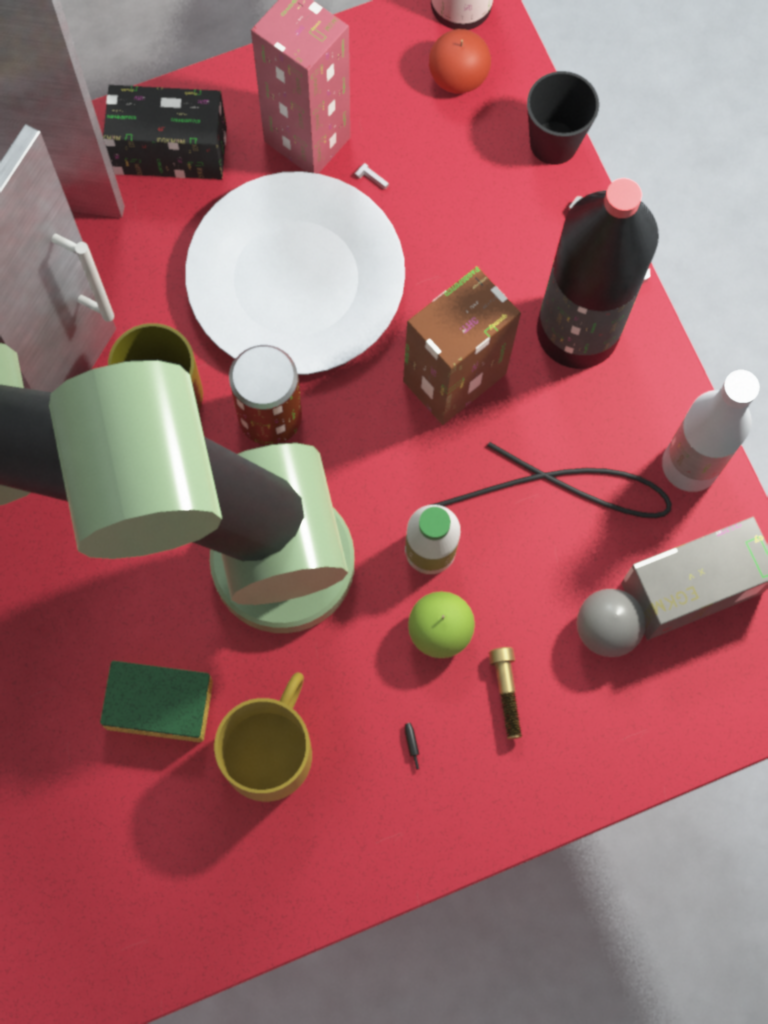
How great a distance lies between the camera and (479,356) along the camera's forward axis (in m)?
1.555

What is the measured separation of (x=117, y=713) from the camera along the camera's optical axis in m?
1.555

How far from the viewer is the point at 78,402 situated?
119.1 cm

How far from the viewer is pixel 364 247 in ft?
5.640

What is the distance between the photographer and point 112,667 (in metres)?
1.567

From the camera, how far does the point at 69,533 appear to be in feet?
5.381

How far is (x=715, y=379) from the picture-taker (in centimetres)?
237.7

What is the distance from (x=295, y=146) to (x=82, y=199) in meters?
0.230

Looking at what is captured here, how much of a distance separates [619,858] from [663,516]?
28.06 inches

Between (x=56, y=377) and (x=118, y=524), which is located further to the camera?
(x=56, y=377)

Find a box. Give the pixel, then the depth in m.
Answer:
(303, 81), 1.566 m

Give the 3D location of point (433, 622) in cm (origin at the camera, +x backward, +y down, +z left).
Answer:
(-156.0, 10.6, -4.8)

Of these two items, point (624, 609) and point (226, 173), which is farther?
point (226, 173)

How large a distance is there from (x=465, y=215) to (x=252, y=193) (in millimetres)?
228

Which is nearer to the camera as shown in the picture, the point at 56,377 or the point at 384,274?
the point at 56,377

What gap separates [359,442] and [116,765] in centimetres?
40.6

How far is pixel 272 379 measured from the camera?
5.111 feet

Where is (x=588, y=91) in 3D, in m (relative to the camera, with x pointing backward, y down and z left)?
(-1.696, -0.439, -0.214)
